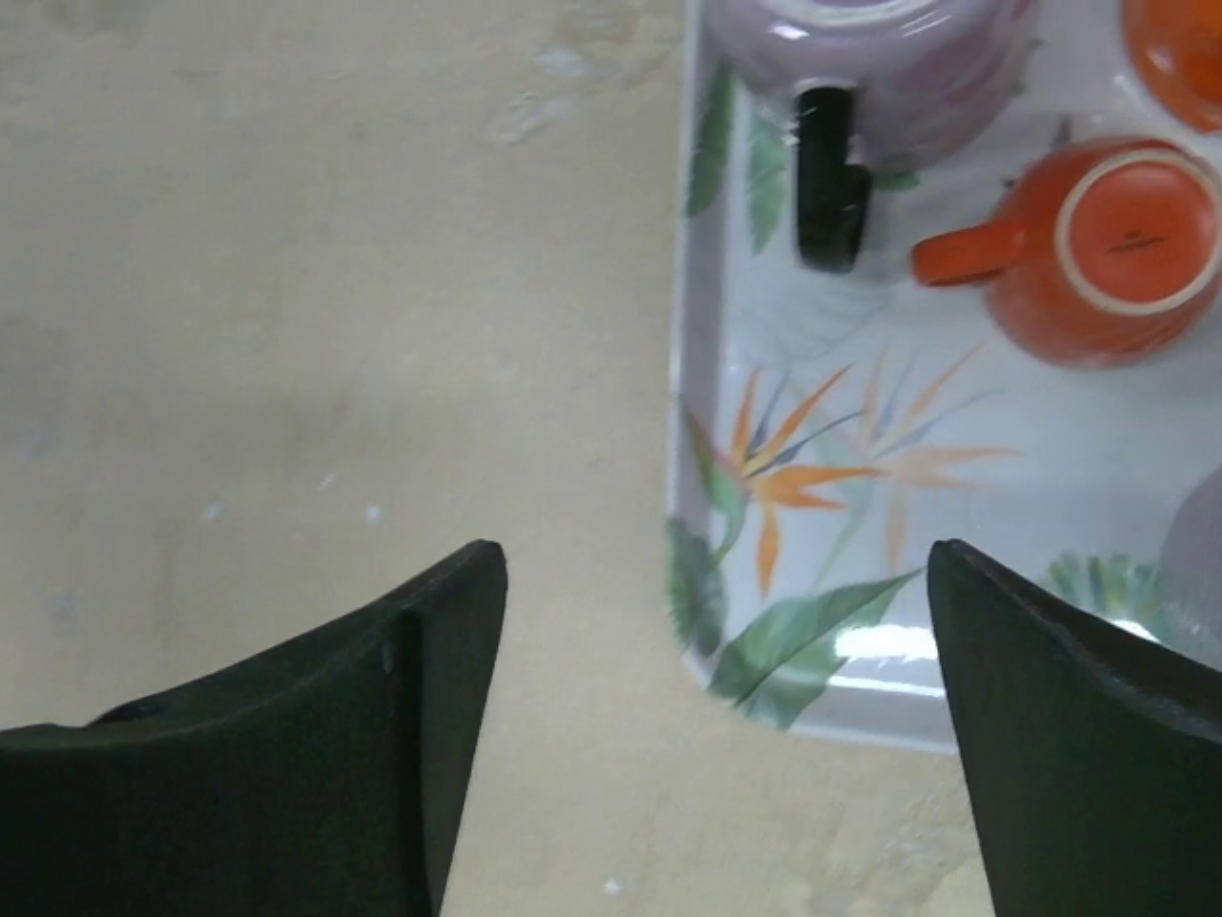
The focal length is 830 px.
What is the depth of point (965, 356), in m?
0.257
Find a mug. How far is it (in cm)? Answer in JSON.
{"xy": [1100, 253], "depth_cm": 19.5}
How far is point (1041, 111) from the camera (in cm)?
24.5
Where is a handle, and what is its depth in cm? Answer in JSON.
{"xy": [831, 182], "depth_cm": 19.9}
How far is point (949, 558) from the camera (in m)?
0.136
